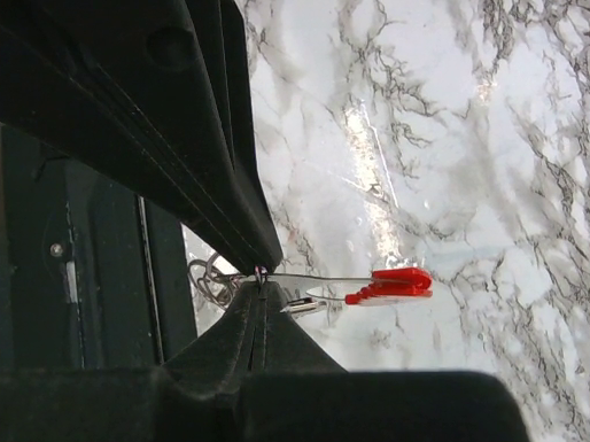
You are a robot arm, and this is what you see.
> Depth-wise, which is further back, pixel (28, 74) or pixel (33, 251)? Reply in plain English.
Pixel (33, 251) is the more distant one.
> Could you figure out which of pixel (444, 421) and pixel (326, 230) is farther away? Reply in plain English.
My answer is pixel (326, 230).
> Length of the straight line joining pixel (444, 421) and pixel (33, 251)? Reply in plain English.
17.1 in or so.
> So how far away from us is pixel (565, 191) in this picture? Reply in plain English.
Pixel (565, 191) sits about 13.9 in away.
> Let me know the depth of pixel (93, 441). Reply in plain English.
About 1.2 in from the camera.
